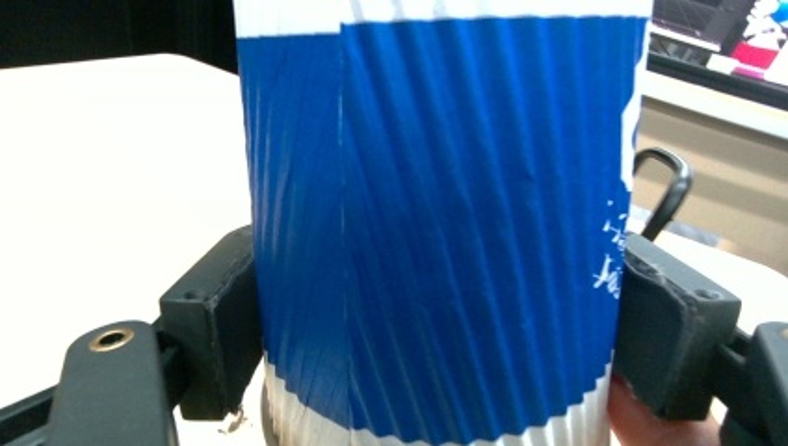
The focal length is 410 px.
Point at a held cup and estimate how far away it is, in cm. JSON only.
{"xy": [437, 231], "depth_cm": 4.9}
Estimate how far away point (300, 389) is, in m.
0.07
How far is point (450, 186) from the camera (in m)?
0.05
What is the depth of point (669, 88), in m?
1.24
